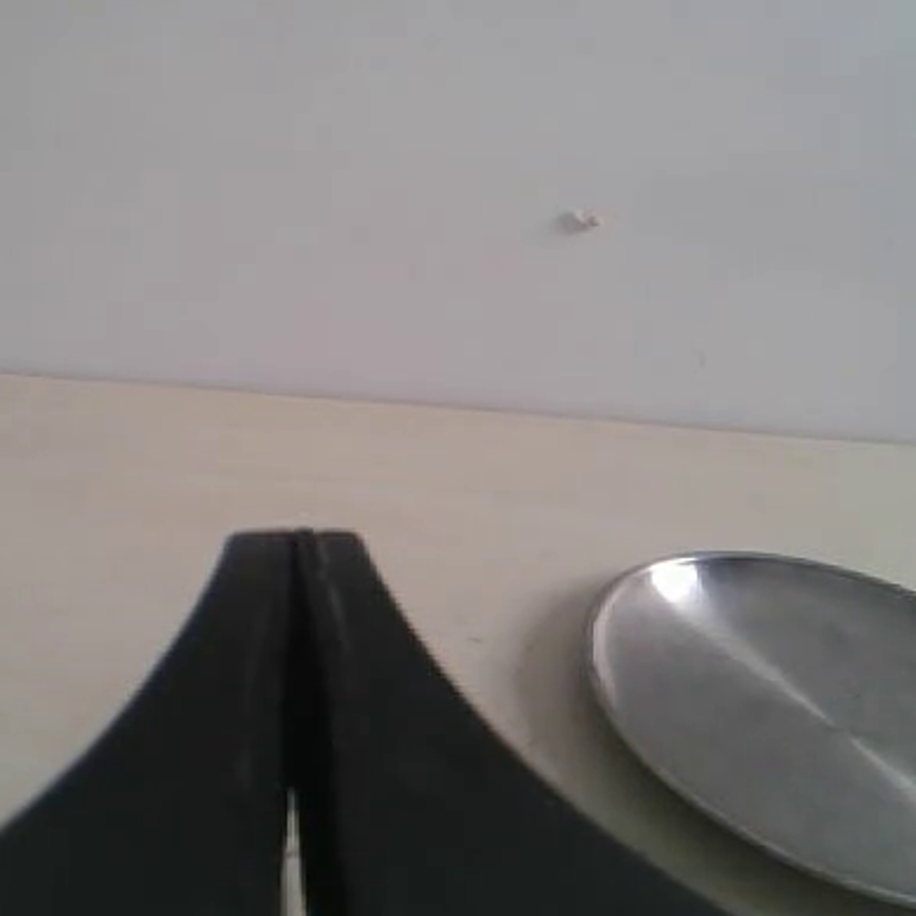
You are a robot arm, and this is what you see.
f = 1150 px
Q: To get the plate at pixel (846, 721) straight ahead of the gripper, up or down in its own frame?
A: Down.
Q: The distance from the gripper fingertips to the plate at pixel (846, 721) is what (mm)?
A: 429 mm.
